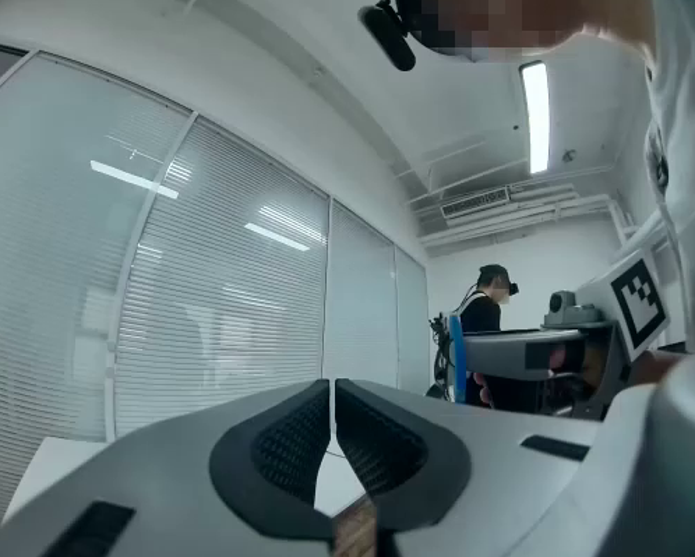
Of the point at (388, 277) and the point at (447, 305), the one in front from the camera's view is the point at (388, 277).
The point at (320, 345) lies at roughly 127 cm from the camera.
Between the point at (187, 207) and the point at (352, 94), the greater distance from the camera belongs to the point at (352, 94).
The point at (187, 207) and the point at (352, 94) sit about 173 cm from each other.
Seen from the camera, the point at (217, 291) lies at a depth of 83 cm.
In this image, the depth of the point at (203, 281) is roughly 79 cm.
